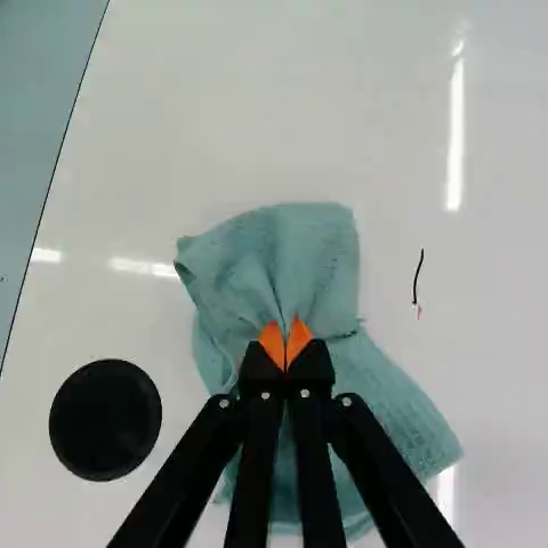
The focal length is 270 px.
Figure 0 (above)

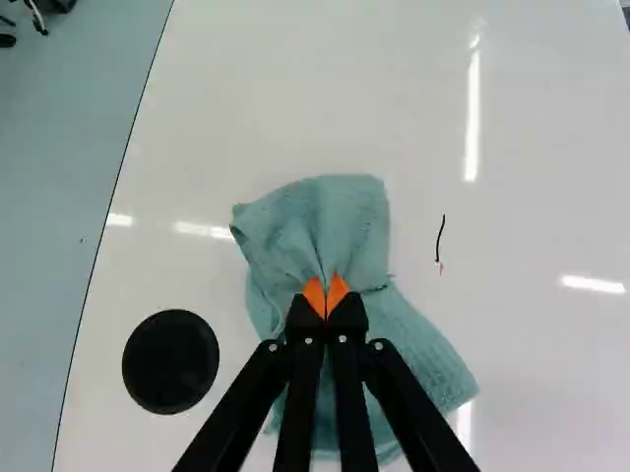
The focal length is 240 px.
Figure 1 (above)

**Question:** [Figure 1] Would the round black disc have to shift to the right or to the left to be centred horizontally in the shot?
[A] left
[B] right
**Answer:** B

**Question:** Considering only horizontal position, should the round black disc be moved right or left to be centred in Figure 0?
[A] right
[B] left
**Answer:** A

